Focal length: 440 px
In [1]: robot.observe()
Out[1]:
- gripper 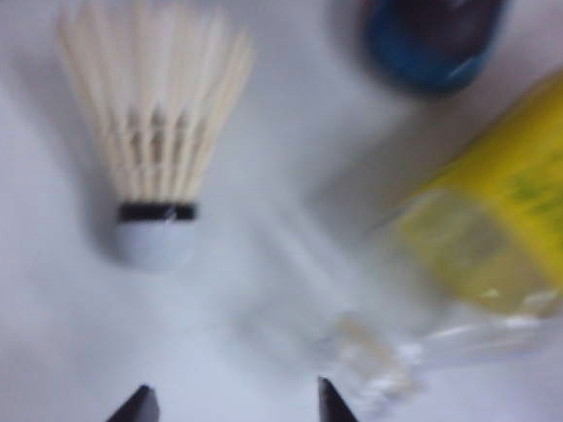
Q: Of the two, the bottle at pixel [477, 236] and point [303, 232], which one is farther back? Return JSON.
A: {"result": "point [303, 232]"}
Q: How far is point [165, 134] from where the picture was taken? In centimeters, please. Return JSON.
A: {"result_cm": 14.7}
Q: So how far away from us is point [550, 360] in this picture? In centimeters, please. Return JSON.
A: {"result_cm": 18.7}
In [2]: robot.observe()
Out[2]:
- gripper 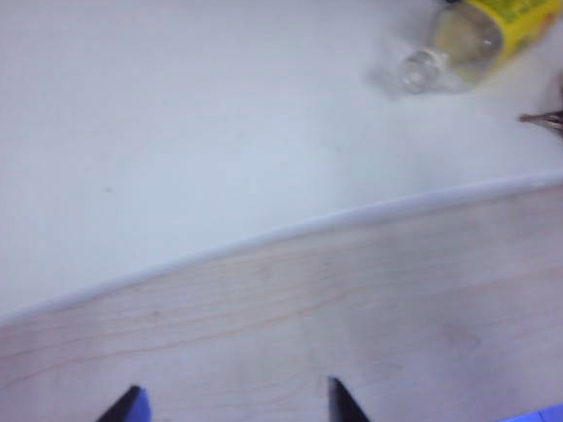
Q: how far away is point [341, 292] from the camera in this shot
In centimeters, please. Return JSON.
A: {"result_cm": 34.1}
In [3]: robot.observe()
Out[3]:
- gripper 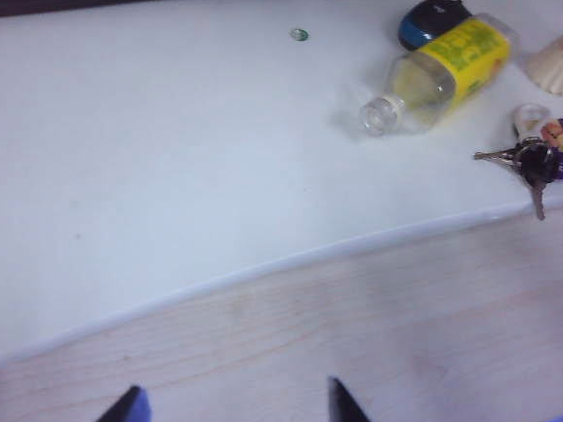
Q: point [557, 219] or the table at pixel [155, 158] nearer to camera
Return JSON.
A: {"result": "table at pixel [155, 158]"}
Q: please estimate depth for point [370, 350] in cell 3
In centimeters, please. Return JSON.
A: {"result_cm": 34.4}
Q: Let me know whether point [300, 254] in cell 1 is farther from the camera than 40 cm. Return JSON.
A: {"result": false}
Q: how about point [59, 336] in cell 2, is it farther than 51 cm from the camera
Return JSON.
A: {"result": false}
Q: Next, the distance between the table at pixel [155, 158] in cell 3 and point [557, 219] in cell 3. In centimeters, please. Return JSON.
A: {"result_cm": 38.5}
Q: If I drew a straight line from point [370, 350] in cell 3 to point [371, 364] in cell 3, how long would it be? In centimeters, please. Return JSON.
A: {"result_cm": 1.1}
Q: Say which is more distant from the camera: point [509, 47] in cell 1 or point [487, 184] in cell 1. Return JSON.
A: {"result": "point [509, 47] in cell 1"}
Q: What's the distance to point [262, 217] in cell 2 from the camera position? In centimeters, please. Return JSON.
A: {"result_cm": 30.3}
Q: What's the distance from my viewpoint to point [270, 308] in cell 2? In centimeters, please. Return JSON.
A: {"result_cm": 32.9}
